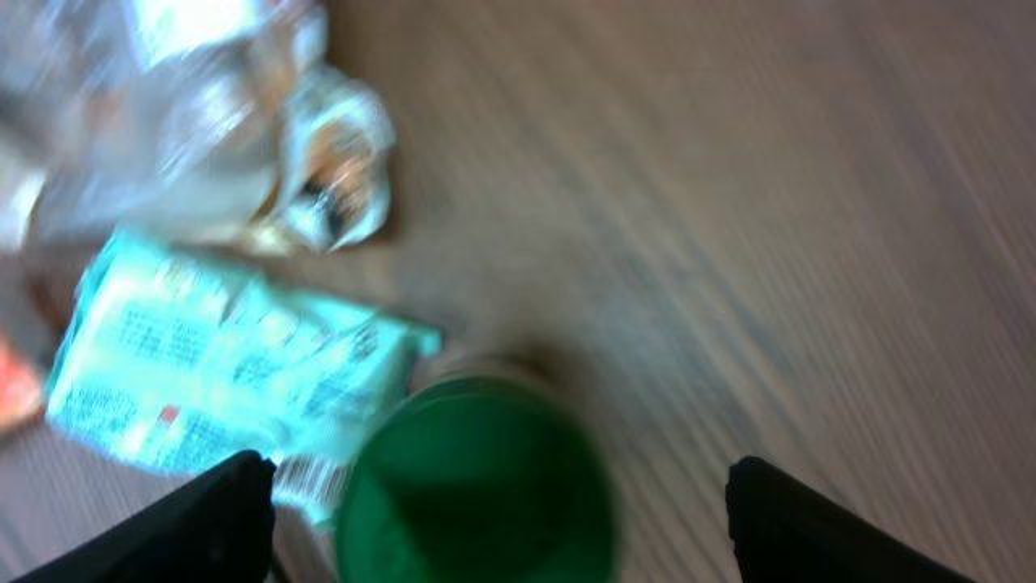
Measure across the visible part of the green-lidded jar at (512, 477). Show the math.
Real size ≈ 5.7 cm
Edges: (352, 477), (606, 477)
Size in the image = 606 - 352 = 254 px
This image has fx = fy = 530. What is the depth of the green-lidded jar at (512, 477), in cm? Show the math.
Distance from the camera = focal length * real size / size in the image = 530 * 5.7 / 254 = 11.9 cm
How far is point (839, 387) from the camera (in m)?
0.202
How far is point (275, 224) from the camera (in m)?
0.194
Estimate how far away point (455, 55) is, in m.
0.210
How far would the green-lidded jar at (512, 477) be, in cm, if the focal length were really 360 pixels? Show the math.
Distance from the camera = focal length * real size / size in the image = 360 * 5.7 / 254 = 8.1 cm
